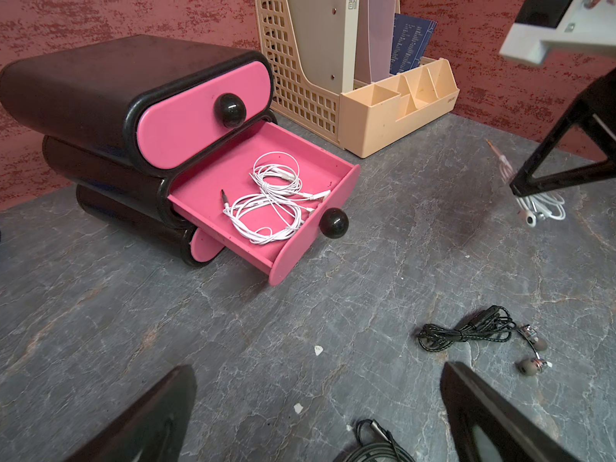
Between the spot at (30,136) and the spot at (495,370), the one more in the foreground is the spot at (495,370).
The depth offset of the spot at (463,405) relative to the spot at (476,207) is -30.2 centimetres.
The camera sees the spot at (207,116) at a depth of 25.3 centimetres.
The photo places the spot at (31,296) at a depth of 30.6 centimetres.
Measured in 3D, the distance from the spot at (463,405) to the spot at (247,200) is 25.5 centimetres.
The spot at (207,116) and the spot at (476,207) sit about 38.2 centimetres from each other.
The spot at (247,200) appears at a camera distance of 29.2 centimetres.
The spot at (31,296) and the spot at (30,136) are 25.8 centimetres apart.
